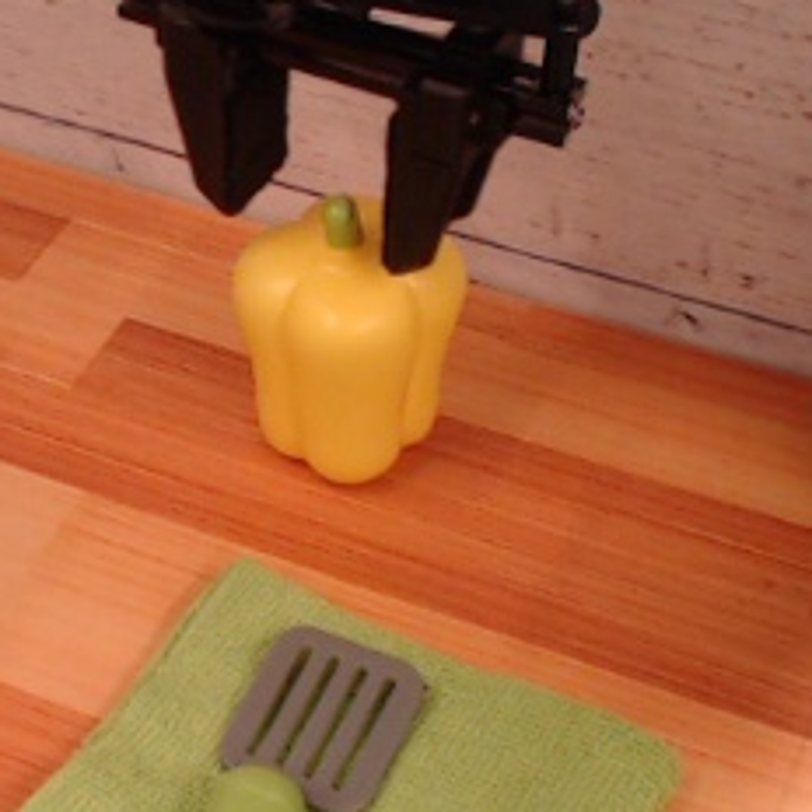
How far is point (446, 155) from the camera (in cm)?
42.1
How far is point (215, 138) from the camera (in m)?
0.454
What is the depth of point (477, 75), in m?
0.413
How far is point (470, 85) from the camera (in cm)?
41.1
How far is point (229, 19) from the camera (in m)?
0.435
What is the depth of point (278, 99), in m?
0.471
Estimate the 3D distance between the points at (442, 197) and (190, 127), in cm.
5.9
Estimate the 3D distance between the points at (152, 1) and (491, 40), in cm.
7.6
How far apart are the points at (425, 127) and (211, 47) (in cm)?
4.8
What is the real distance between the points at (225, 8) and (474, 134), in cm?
5.9
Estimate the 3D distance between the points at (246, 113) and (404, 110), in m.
0.050
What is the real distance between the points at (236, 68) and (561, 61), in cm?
7.2
